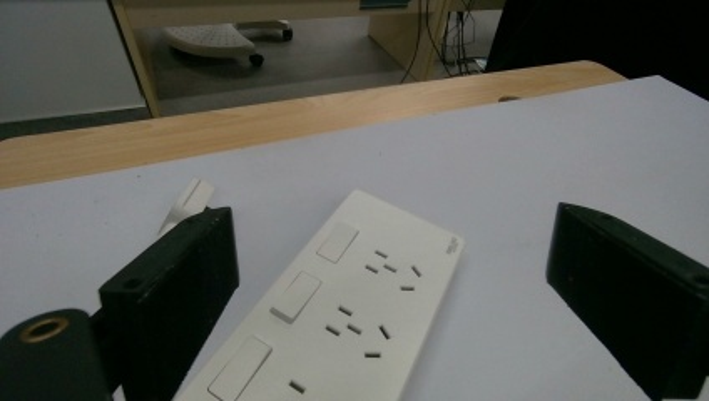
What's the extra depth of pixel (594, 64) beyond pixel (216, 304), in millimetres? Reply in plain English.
The depth of pixel (594, 64) minus the depth of pixel (216, 304) comes out to 510 millimeters.
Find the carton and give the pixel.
I can't spot any carton.
